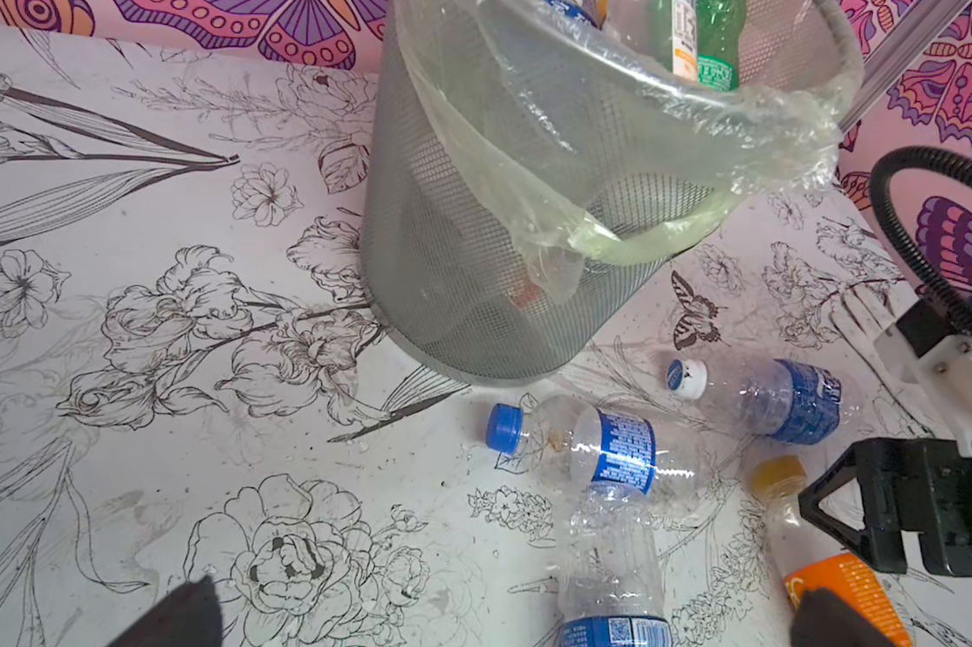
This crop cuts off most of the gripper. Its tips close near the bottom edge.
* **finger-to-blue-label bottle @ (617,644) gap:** 28 centimeters.
